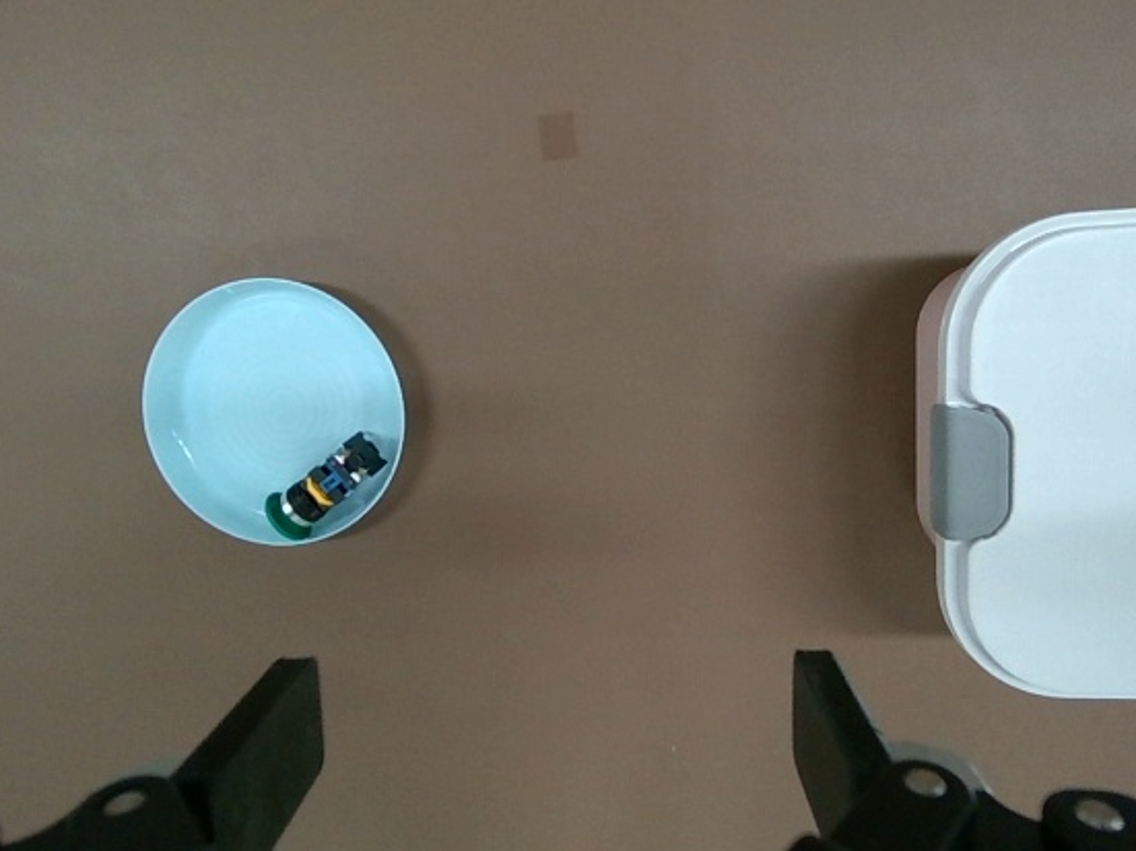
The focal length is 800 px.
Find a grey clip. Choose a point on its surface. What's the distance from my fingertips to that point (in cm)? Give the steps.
Where the fingertips would meet: pixel (562, 667), depth ~ 16.4 cm
Grey clip: pixel (972, 472), depth ~ 37.3 cm
Forward = object depth - fingertip depth = 37.3 - 16.4 = 20.9 cm
Right of the fingertips ~ 17.9 cm
Down from the fingertips ~ -1.2 cm
Straight-line distance = sqrt(forward**2 + right**2 + down**2) = sqrt(20.9**2 + 17.9**2 + (-1.2)**2) = 27.5 cm
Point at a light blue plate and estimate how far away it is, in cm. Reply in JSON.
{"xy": [236, 388], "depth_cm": 55.8}
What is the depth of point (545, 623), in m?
0.563
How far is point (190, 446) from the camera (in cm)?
56.6
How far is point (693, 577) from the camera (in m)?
0.550
